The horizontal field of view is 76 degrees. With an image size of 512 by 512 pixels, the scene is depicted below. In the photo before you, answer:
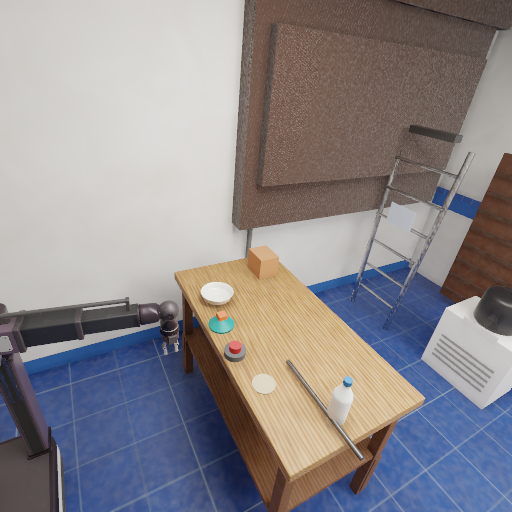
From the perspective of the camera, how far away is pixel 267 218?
2457 millimetres

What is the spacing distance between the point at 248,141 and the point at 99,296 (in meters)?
1.449

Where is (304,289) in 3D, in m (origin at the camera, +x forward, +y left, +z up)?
(1.999, -0.295, -0.204)

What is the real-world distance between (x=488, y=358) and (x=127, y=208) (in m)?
2.622

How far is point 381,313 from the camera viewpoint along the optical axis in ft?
10.616

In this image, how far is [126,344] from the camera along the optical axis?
8.422ft

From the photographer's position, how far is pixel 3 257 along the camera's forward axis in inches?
73.03

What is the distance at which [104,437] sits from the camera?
1.966 metres

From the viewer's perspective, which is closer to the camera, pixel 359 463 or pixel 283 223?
pixel 359 463

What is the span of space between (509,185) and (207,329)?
2.780m

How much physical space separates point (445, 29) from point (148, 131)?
2.266 meters

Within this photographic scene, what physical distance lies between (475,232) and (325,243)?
1381 millimetres

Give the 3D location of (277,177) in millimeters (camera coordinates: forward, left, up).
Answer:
(2222, -145, 531)

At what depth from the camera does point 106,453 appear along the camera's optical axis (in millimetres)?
1889

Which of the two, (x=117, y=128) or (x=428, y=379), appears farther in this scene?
(x=428, y=379)

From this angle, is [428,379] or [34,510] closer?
[34,510]

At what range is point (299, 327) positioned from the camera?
5.588 ft

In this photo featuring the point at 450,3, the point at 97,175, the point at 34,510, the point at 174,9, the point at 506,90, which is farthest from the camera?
the point at 506,90

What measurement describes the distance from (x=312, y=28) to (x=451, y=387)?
2690 millimetres

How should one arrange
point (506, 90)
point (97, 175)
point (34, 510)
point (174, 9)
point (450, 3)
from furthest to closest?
point (506, 90) → point (450, 3) → point (97, 175) → point (174, 9) → point (34, 510)

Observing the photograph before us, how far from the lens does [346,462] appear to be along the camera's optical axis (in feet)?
5.214

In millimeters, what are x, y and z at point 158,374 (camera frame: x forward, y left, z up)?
(2385, 708, -860)

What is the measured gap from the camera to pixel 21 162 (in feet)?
5.515
